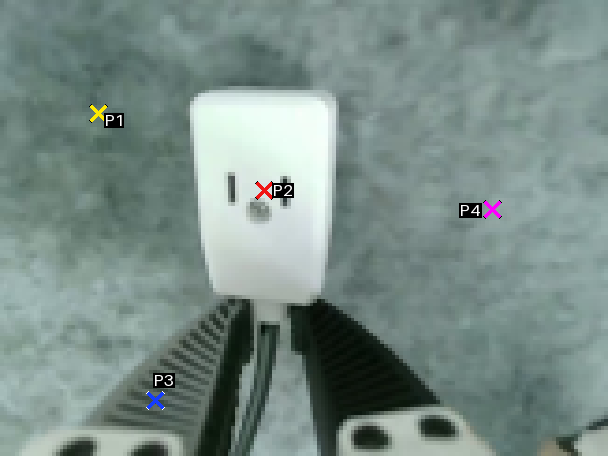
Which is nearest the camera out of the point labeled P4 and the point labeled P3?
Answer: the point labeled P3
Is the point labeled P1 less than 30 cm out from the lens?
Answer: yes
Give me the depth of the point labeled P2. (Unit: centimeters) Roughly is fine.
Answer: 9 cm
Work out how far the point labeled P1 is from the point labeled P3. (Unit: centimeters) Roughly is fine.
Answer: 7 cm
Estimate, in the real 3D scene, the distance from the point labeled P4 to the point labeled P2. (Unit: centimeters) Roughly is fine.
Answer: 8 cm
